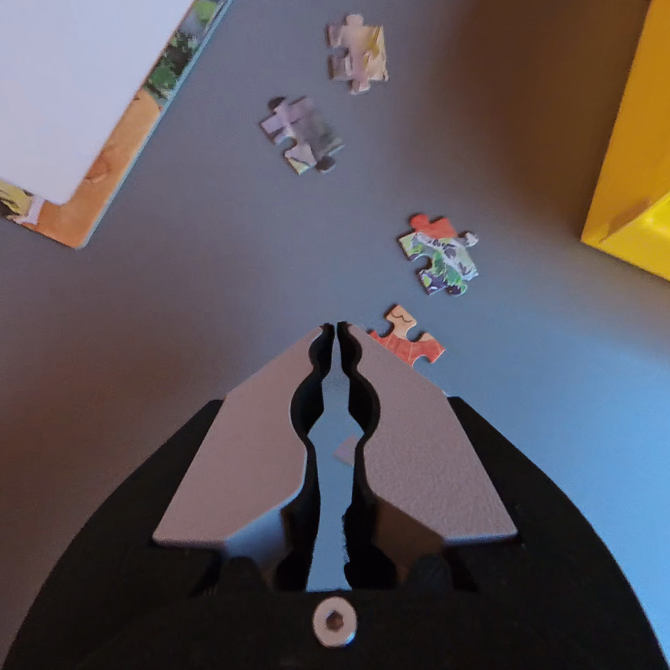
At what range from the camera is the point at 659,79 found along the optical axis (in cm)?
19.9

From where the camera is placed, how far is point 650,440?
0.198 meters

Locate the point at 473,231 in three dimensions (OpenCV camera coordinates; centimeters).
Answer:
(7.7, -5.7, 21.2)

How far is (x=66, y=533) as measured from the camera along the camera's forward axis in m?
0.161

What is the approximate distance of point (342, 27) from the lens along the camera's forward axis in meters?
0.226

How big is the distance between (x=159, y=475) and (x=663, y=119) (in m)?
0.250

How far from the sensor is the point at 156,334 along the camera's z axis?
182 millimetres

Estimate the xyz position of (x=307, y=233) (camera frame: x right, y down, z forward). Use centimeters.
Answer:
(-1.4, -5.2, 20.1)

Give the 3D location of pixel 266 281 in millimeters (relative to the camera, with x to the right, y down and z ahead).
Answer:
(-34, -26, 193)

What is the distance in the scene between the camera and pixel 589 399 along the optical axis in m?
0.199

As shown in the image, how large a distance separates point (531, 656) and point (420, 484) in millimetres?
31

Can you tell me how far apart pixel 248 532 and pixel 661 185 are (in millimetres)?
203

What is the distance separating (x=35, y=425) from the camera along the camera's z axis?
0.552 ft

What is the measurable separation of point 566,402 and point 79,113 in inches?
11.50

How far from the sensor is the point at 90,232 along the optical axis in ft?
0.616

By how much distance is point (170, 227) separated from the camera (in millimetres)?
193

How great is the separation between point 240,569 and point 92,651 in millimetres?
21
